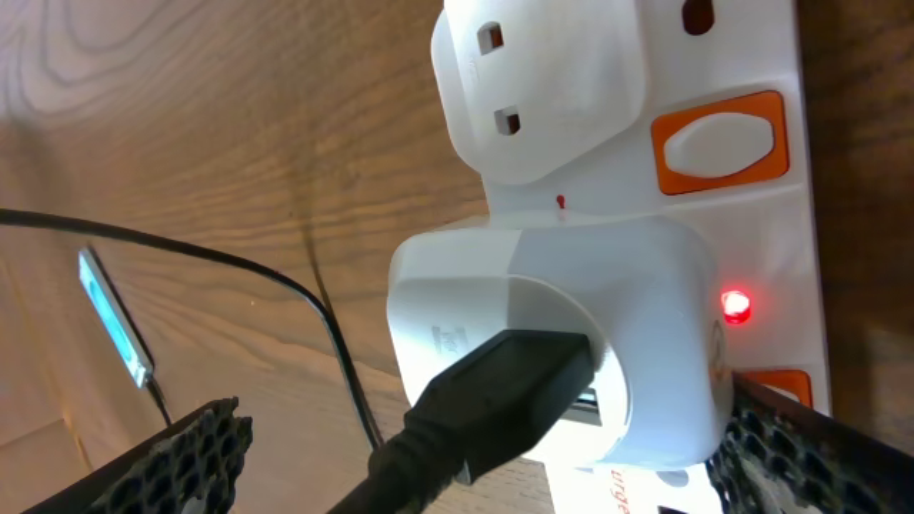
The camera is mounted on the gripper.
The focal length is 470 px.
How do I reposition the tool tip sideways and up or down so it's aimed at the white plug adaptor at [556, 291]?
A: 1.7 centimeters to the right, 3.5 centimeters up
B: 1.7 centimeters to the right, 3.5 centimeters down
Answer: A: 1.7 centimeters to the right, 3.5 centimeters up
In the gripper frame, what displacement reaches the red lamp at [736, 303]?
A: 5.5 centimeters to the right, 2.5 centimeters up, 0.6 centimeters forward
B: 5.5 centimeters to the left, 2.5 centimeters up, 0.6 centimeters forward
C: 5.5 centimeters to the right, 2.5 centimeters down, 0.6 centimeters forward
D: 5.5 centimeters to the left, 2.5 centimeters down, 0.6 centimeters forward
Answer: A: 5.5 centimeters to the right, 2.5 centimeters up, 0.6 centimeters forward
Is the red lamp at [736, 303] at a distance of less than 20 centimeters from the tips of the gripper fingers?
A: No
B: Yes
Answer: B: Yes
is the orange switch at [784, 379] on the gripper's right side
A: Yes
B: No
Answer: A: Yes
